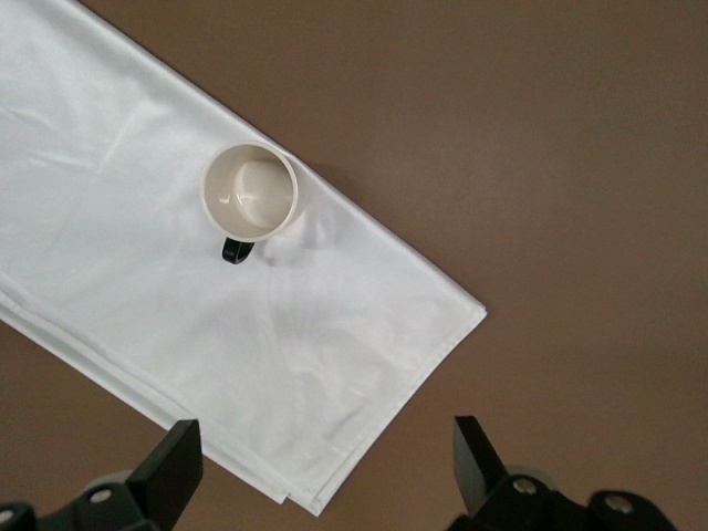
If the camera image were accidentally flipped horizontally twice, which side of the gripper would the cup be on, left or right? left
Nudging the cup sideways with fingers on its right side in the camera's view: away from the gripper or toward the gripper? away from the gripper
